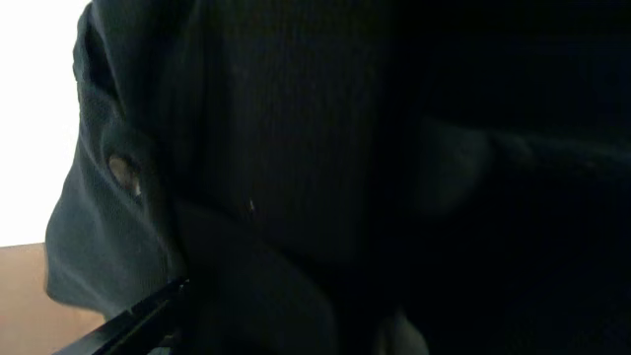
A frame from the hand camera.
the point at (5, 270) distance from viewpoint (centimetres) ... 39.6
nearer item, the point at (136, 334) vs the point at (43, 152) ... point at (136, 334)
the point at (136, 334) to the point at (43, 152) dist (centimetres) ... 36.1
